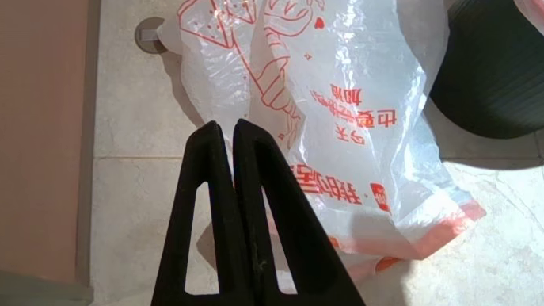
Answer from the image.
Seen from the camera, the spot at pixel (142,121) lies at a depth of 0.693 m.
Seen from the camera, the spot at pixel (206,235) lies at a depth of 0.667 m.
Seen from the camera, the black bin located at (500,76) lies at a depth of 0.644 m.
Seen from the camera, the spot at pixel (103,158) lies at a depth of 0.665 m.
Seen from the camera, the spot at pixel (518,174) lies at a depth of 0.764 m.
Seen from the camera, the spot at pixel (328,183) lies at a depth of 0.540 m.
